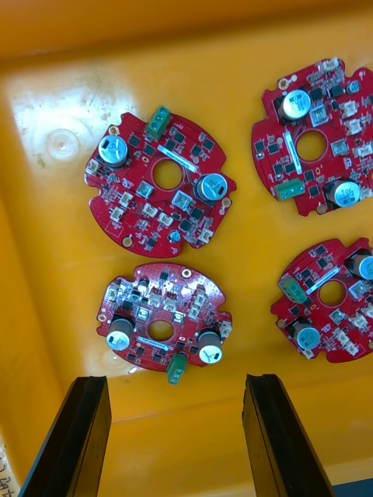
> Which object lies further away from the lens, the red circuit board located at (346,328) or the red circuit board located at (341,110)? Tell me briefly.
The red circuit board located at (346,328) is farther.
